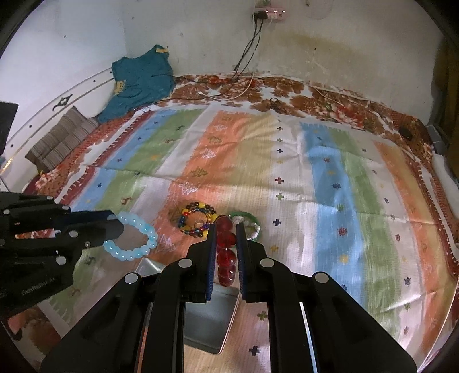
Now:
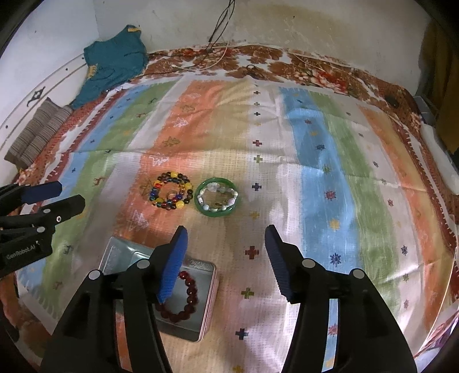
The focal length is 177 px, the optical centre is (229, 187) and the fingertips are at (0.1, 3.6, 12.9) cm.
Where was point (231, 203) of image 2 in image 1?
[254, 236]
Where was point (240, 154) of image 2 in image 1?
[264, 191]
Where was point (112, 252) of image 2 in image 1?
[142, 271]
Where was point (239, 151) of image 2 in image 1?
[263, 187]
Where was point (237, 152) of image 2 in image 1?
[261, 188]
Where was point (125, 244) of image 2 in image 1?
[152, 264]
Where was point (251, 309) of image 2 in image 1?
[265, 329]
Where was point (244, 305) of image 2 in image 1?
[259, 326]
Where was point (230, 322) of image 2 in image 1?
[245, 340]
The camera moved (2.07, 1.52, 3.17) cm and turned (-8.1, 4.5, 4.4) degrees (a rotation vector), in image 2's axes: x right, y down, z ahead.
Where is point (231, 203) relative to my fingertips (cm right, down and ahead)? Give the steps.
In image 1: (254, 236)
Lens distortion: too large to triangulate
Depth by eye ~ 27.2 cm
Right of the camera ~ 0.4 cm
Down from the camera ~ 2.3 cm
From the fingertips = (right, down, depth) - fingertips = (0.4, 2.3, 27.2) - (0.1, 3.6, 12.9) = (0.3, -1.3, 14.3) cm
Between the fingers? no
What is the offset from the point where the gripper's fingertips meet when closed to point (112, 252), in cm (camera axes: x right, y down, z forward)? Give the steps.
In image 1: (142, 271)
Lens distortion: too large to triangulate
Depth by eye ~ 18.3 cm
Right of the camera ~ -15.2 cm
Down from the camera ~ 8.5 cm
From the fingertips = (right, down, depth) - fingertips = (-15.2, 8.5, 18.3) - (0.1, 3.6, 12.9) = (-15.3, 4.9, 5.4) cm
Between the fingers? no
